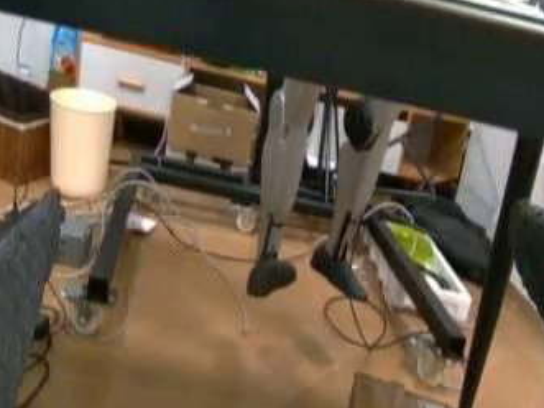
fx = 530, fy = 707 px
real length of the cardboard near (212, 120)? 34 cm
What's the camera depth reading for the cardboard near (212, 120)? 216 cm
